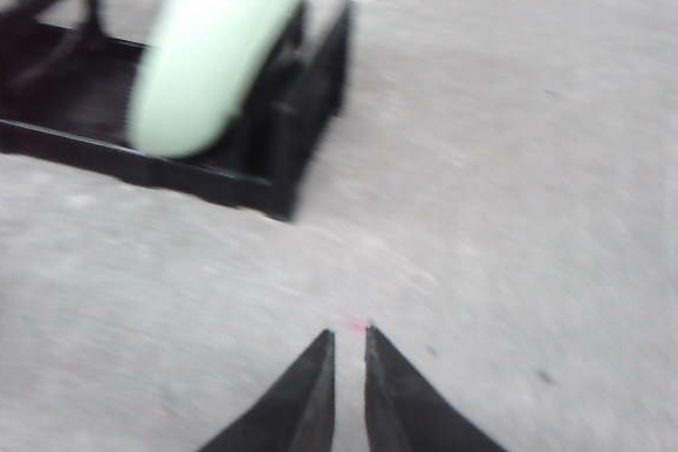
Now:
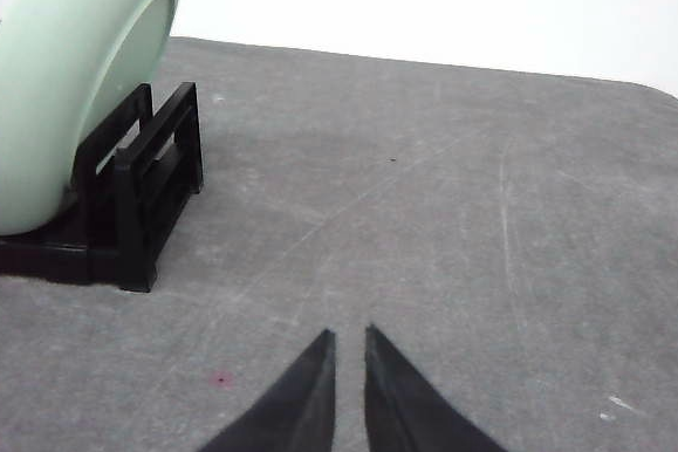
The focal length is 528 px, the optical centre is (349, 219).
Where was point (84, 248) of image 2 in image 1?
[240, 176]
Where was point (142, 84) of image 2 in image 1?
[298, 0]
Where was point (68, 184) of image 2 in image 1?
[229, 117]
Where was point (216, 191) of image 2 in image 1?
[356, 115]
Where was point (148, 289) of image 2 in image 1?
[291, 221]
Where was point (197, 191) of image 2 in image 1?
[337, 113]
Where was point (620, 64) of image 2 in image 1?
out of view
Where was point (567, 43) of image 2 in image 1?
out of view
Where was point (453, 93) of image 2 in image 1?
[631, 7]
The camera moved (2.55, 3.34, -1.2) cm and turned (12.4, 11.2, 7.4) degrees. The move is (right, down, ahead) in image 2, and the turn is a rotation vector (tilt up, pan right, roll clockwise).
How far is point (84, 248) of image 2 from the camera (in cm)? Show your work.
In image 1: (240, 176)
Lens distortion: small
With the camera's turn undone = (240, 176) rotated by (-12.4, -11.2, -7.4) degrees = (127, 314)
Disparity in y = 314 - 248 = 66 px
Pixels from centre = 314 - 219 = 95 px
Depth = (focal length × move down - pixels from centre × move ahead) / disparity = (528 × 3.34 - 95 × (-1.2)) / 66 = (1763.52 - (-114)) / 66 = 1877.52 / 66 = 28.4 cm
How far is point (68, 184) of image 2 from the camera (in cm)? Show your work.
In image 1: (229, 117)
Lens distortion: small
With the camera's turn undone = (229, 117) rotated by (-12.4, -11.2, -7.4) degrees = (111, 254)
Disparity in y = 254 - 184 = 70 px
Pixels from centre = 254 - 219 = 35 px
Depth = (focal length × move down - pixels from centre × move ahead) / disparity = (528 × 3.34 - 35 × (-1.2)) / 70 = (1763.52 - (-42)) / 70 = 1805.52 / 70 = 25.8 cm
